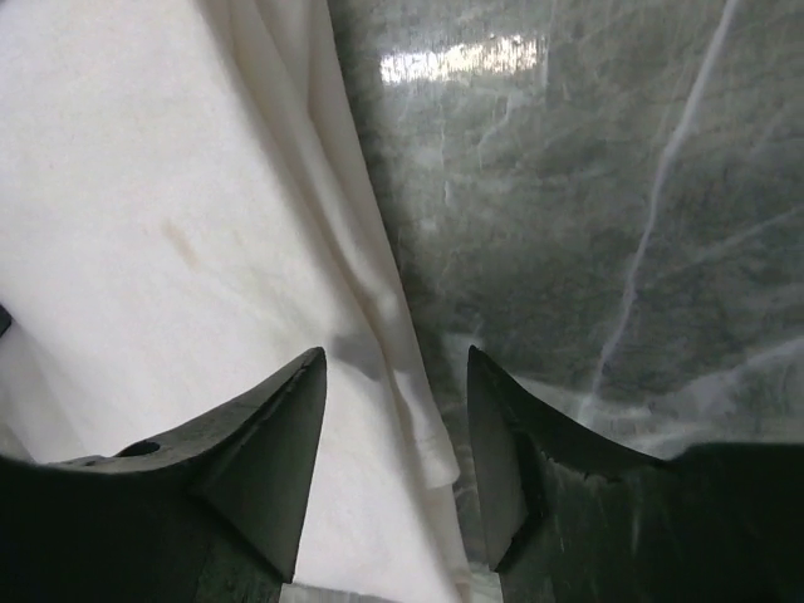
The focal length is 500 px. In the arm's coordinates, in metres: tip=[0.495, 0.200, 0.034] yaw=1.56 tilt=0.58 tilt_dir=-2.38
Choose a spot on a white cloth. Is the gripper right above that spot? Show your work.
White cloth: at (194, 239)
Spot straight below the gripper: (394, 360)
Offset right in the picture ≈ -0.066 m
Offset up in the picture ≈ 0.031 m
Picture right, in the arm's axes = (cos(yaw), sin(yaw)) = (cos(1.56), sin(1.56)) = (0.011, 1.000)
Picture up, in the arm's axes = (-sin(yaw), cos(yaw)) = (-1.000, 0.011)
Move = offset right * picture right + offset up * picture up = -0.066 * (0.011, 1.000) + 0.031 * (-1.000, 0.011) = (-0.032, -0.066) m
Target = tip + move = (0.495, 0.200) + (-0.032, -0.066) = (0.463, 0.134) m
Distance to move = sqrt((-0.032)^2 + (-0.066)^2) = 0.073 m
Lined up (within 0.02 m)? 0.073 >= 0.02, so no
